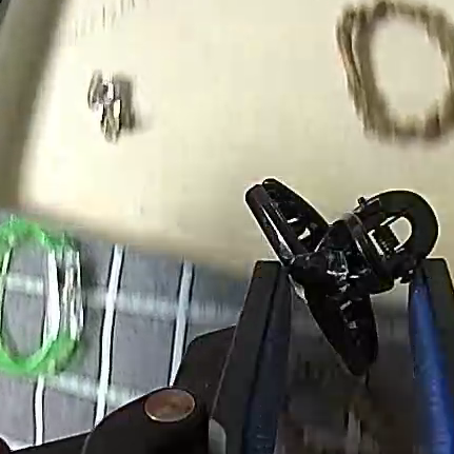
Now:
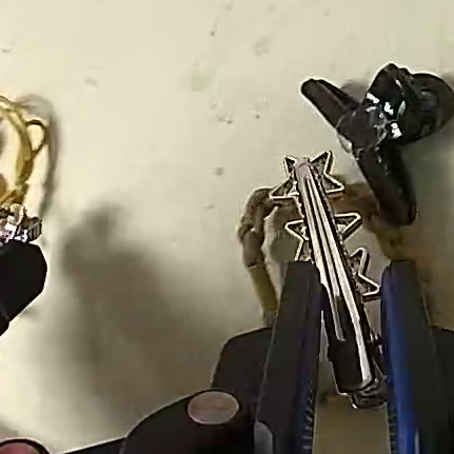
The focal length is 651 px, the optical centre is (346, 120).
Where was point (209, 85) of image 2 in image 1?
out of view
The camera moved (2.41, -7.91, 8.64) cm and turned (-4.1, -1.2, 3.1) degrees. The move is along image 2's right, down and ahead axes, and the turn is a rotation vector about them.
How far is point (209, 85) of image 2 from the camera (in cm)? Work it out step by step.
Same point in image 1: out of view, so can't triangulate
Depth: about 18.9 cm
